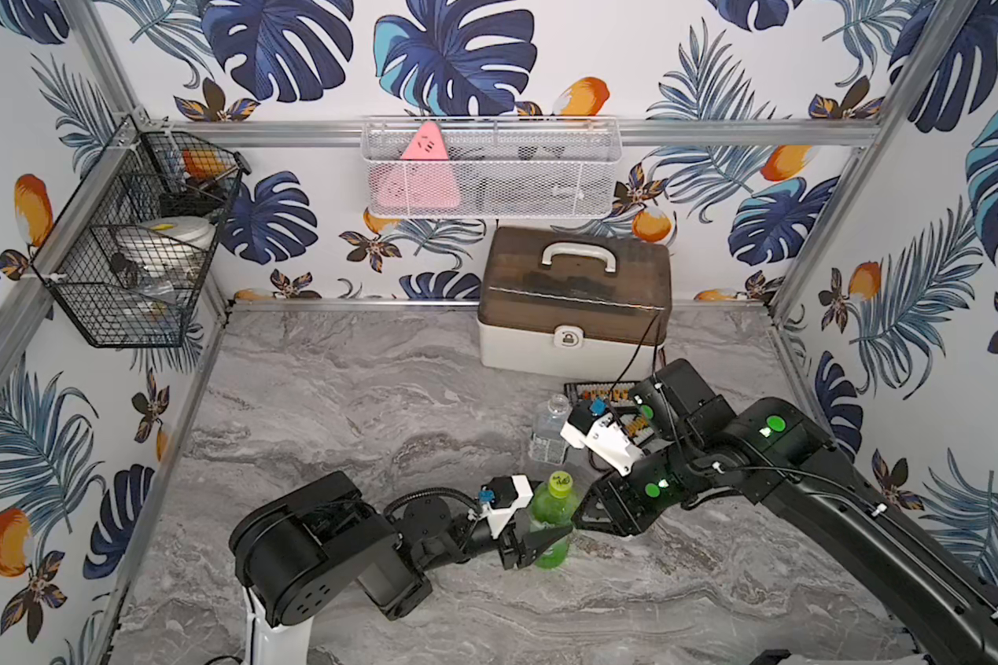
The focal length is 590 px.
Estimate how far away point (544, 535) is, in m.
0.757
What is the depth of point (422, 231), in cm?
114.8
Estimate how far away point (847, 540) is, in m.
0.455
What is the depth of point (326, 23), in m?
0.839
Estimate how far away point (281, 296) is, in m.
1.285
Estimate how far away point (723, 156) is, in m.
1.007
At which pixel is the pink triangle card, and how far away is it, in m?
(424, 178), 0.920 m
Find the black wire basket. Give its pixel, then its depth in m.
(127, 261), 0.841 m
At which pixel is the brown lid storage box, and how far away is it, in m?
(550, 303), 0.968 m
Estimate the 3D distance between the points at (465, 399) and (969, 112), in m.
0.852
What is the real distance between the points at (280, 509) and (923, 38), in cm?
106.4
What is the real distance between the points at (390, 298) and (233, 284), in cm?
32.9
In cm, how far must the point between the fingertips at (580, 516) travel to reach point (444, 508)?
16.4
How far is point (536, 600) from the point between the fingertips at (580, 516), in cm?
22.8
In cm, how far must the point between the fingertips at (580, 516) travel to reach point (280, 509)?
35.3
